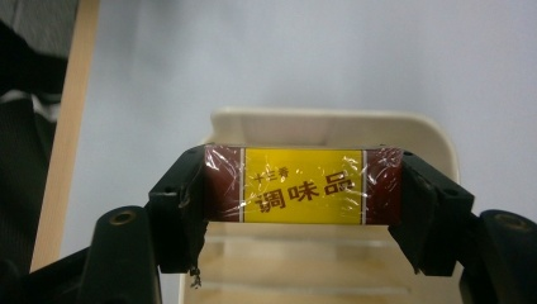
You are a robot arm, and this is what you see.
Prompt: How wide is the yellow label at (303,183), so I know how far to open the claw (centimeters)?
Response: 1.8 cm

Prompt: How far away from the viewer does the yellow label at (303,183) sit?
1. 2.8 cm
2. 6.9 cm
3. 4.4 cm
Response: 2. 6.9 cm

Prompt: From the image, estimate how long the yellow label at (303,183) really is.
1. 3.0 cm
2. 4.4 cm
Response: 1. 3.0 cm

